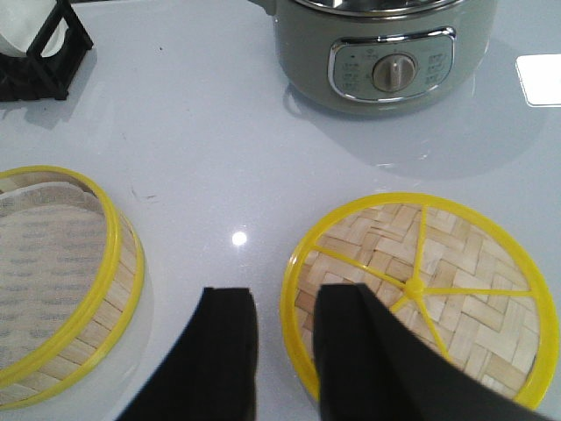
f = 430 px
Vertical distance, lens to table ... 37.8 cm
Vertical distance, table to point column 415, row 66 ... 9.1 cm
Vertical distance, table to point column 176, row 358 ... 29.5 cm
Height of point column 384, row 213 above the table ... 2.5 cm
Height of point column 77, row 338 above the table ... 4.9 cm
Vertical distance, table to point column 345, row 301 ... 27.7 cm
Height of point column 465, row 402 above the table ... 30.3 cm
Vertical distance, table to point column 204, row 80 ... 0.0 cm
